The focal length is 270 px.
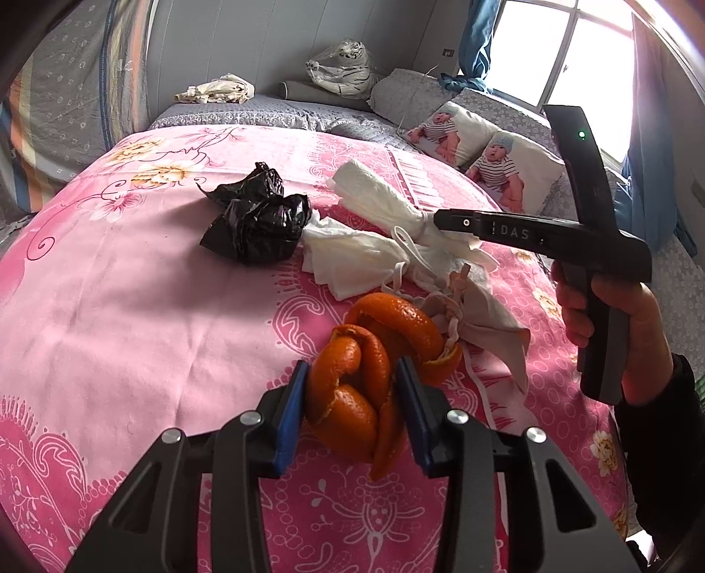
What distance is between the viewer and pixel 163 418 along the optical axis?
97 mm

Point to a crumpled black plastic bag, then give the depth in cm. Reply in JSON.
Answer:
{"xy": [260, 220], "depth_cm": 15.5}

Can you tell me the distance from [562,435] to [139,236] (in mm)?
371

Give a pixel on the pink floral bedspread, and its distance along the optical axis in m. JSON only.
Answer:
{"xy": [131, 318], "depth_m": 0.127}

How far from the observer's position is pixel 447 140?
1.078m

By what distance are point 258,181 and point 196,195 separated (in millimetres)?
78

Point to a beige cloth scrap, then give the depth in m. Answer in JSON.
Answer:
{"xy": [484, 321], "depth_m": 0.165}

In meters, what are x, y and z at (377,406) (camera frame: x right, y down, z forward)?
(0.011, 0.045, 0.107)

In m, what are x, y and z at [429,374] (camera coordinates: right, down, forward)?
(0.039, 0.038, 0.131)

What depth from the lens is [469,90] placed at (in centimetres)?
118.4

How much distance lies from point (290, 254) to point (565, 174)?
1.269m

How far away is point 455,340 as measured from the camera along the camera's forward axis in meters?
0.146

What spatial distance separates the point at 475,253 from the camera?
0.222 metres

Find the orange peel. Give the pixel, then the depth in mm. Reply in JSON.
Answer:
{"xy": [357, 388], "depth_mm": 113}

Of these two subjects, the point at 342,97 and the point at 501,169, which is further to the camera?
the point at 342,97

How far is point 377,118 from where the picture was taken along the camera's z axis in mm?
1571

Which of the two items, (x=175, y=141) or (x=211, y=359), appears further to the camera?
(x=175, y=141)

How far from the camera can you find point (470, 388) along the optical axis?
0.508 feet

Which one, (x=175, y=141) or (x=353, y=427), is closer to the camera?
(x=353, y=427)

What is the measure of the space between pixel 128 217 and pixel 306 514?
26.8 cm

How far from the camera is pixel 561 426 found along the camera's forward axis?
0.468 feet
